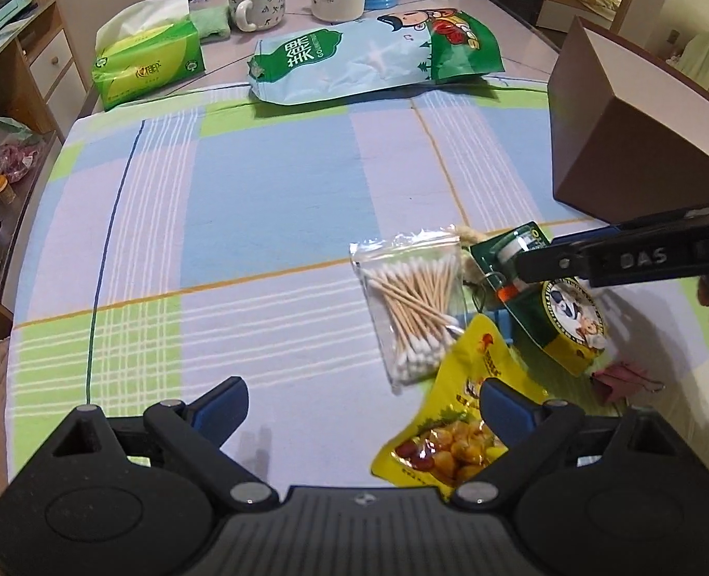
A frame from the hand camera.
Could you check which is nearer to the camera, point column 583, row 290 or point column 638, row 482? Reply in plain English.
It looks like point column 638, row 482 is nearer.
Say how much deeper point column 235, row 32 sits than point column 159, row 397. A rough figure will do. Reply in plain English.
Approximately 10 inches.
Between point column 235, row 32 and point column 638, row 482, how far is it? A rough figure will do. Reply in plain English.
Around 25 inches.
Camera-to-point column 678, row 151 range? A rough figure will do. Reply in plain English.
It's 8 inches away.
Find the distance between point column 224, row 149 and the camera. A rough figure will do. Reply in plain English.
Looks like 13 inches.
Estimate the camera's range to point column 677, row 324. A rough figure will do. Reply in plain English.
10 inches, roughly.
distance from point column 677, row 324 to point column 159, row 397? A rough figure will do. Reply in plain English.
It's about 16 inches.
